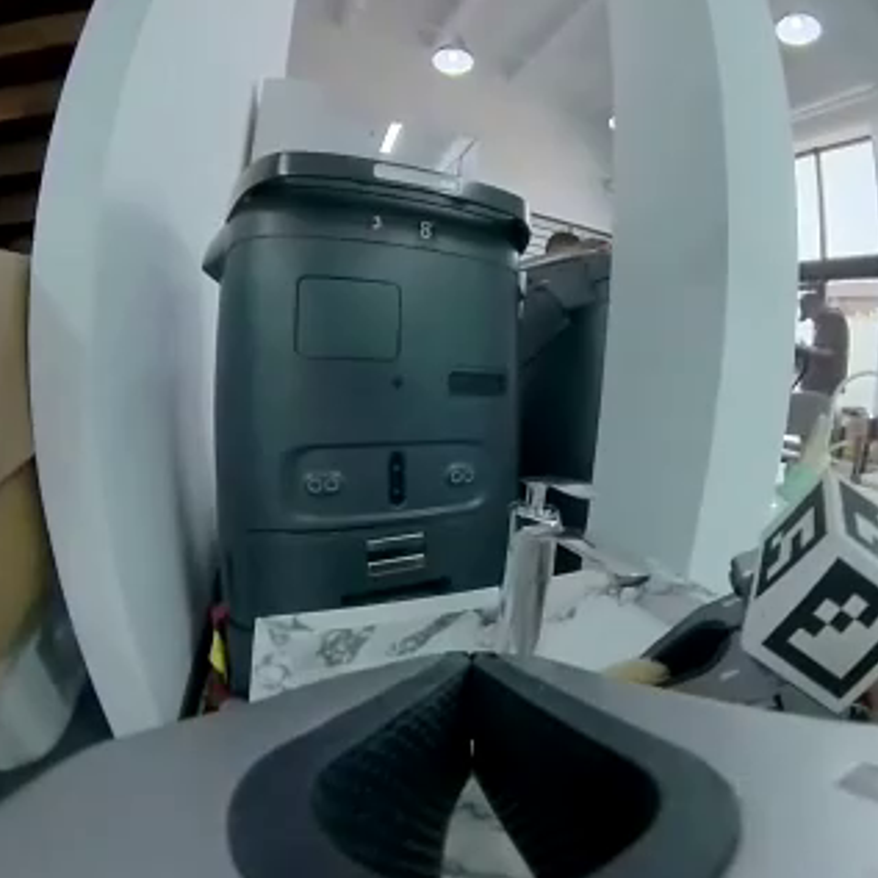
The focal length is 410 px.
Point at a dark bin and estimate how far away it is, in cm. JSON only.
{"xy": [369, 394], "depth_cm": 62.8}
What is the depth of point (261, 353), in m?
0.564
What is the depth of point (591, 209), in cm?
522.3
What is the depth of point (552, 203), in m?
5.133
